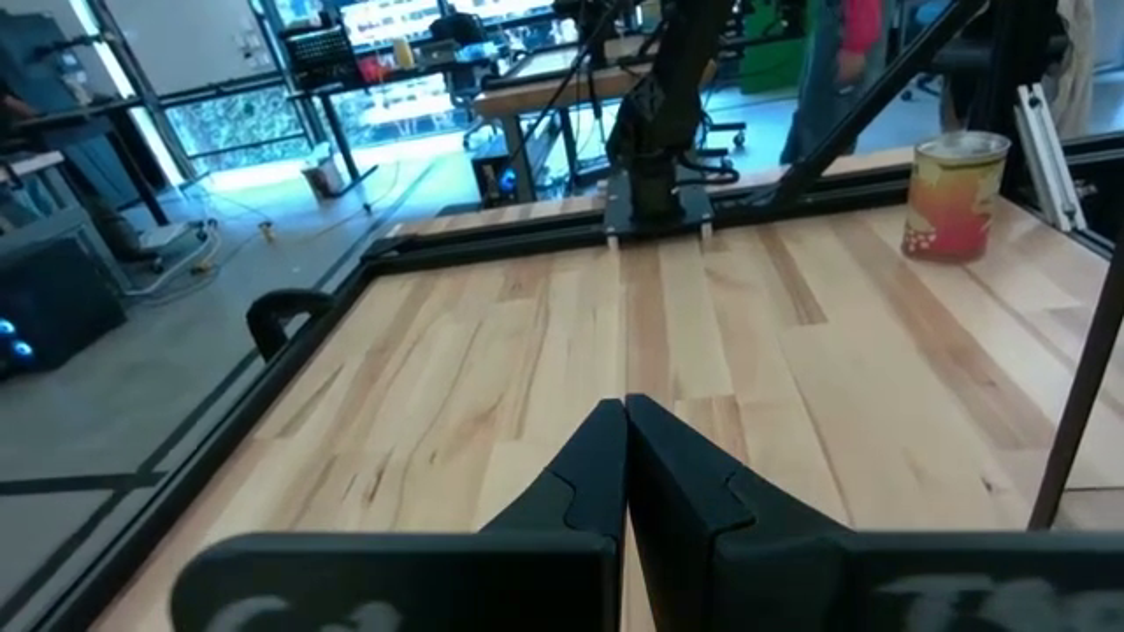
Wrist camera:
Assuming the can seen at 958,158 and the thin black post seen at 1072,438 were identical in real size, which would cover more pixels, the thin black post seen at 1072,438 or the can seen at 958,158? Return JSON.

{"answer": "the thin black post"}

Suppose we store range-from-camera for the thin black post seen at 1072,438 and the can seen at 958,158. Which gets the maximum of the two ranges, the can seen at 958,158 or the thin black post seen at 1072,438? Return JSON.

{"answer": "the can"}

